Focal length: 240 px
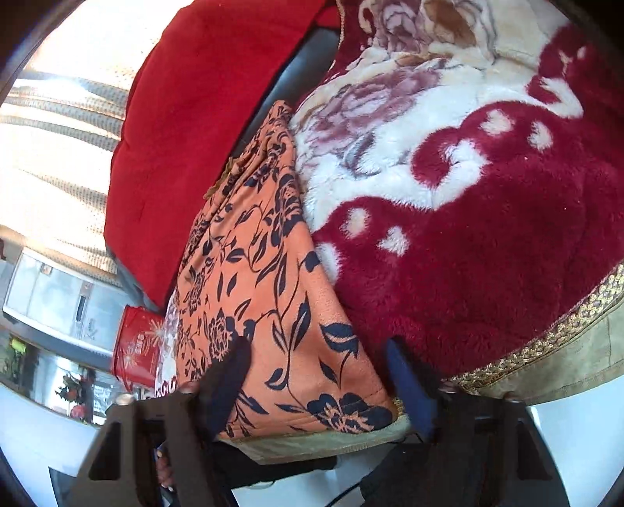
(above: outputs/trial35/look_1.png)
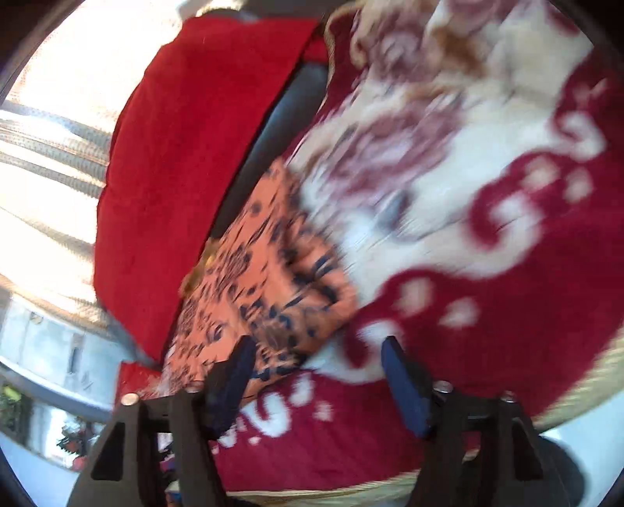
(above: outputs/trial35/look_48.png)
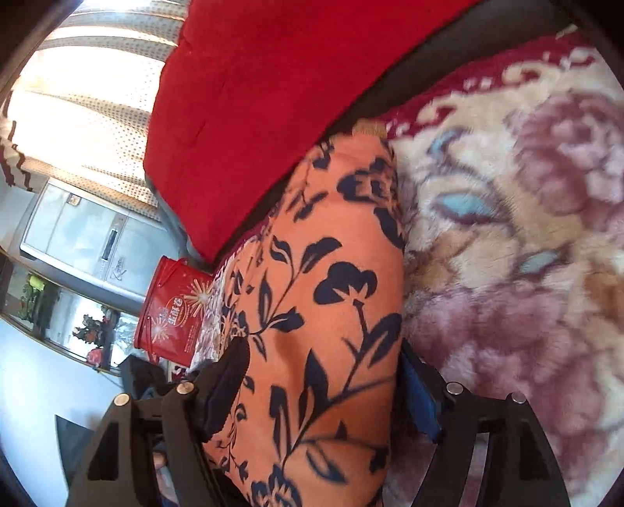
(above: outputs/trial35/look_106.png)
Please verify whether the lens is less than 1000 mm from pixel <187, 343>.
yep

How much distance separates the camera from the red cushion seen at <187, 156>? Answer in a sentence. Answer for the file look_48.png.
The depth is 433 mm.

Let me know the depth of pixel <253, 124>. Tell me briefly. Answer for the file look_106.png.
361 mm from the camera.

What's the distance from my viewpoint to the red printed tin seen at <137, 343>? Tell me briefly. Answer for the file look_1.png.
Roughly 732 mm from the viewpoint.

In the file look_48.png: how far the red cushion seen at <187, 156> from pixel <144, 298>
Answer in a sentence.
That's roughly 515 mm.

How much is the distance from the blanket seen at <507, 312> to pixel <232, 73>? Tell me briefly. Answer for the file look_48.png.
About 551 mm, straight-line.

